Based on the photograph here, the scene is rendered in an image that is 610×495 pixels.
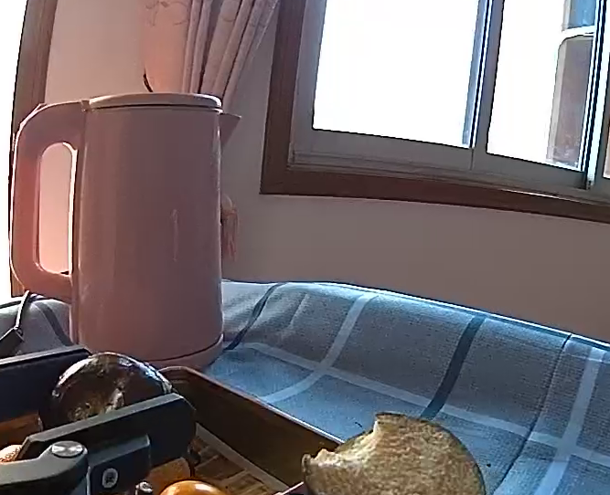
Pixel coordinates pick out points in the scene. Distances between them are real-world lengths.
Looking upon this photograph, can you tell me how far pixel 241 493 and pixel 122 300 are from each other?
0.700ft

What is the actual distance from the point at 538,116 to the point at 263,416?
163.6cm

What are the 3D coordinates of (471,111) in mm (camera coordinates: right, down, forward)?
(451, -397, 1512)

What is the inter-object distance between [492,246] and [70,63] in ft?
3.864

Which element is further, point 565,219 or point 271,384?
point 565,219

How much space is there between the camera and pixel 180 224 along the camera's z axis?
0.450 metres

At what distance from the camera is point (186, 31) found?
3.380ft

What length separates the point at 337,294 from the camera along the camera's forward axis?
20.31 inches

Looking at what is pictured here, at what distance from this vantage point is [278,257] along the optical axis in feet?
4.222

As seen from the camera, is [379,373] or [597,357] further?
[379,373]

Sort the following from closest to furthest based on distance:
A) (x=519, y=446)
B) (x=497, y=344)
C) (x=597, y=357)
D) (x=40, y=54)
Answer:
1. (x=519, y=446)
2. (x=597, y=357)
3. (x=497, y=344)
4. (x=40, y=54)

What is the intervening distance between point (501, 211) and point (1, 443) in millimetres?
1458

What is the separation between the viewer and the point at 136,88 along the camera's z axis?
1103 millimetres

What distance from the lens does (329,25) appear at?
4.343ft

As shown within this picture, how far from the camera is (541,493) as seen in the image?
11.23 inches

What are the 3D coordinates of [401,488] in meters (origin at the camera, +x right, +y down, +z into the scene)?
(0.018, 0.046, 0.099)

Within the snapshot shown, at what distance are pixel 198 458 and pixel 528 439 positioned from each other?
0.221 meters

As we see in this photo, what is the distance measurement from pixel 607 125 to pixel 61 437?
6.465ft

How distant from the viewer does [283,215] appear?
1275 mm

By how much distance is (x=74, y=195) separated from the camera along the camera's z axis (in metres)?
0.449

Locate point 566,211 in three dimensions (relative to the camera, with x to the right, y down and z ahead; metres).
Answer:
(0.795, -0.137, 1.604)

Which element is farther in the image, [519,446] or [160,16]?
[160,16]

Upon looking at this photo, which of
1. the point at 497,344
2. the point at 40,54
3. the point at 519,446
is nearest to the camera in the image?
the point at 519,446
